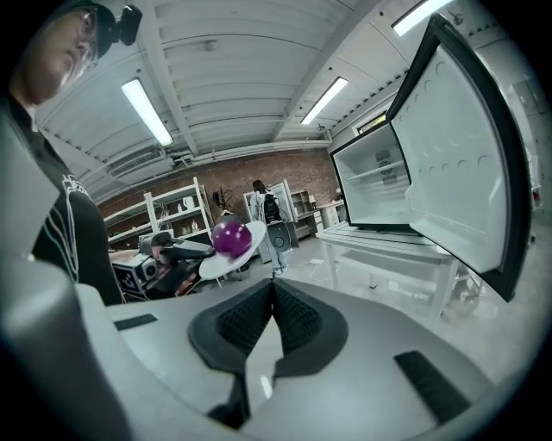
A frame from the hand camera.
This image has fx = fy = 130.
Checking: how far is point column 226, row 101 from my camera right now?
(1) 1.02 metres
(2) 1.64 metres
2
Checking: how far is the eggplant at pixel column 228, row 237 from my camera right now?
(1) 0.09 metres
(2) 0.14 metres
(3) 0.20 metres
2
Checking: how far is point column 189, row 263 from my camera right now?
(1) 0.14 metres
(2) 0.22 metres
2
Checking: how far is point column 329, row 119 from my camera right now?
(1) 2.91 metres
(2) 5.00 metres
1
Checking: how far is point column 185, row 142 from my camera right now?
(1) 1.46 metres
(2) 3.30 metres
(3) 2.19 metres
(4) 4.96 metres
3
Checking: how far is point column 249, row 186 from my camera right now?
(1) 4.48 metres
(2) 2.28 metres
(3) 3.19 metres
3
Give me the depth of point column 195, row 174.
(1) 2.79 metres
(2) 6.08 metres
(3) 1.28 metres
1
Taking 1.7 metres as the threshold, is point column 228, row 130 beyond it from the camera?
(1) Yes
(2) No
1
